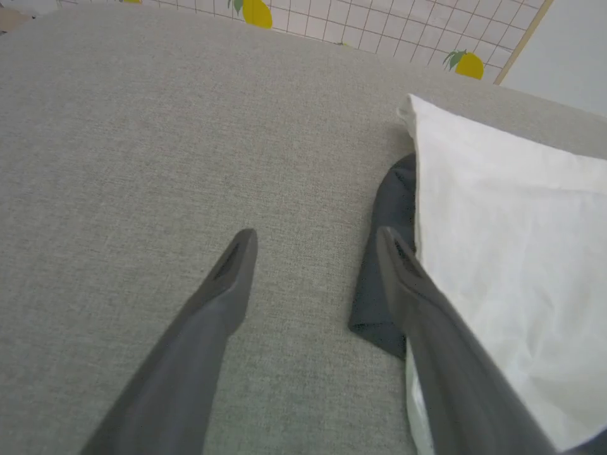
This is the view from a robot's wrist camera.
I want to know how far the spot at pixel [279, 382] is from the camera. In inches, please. About 5.5 inches
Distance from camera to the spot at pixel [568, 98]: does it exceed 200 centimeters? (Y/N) N
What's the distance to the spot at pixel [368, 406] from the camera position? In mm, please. About 140 millimeters
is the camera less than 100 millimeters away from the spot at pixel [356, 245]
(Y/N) N
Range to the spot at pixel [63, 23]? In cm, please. About 31.7 centimeters
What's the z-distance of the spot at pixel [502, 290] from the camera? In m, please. About 0.158 meters
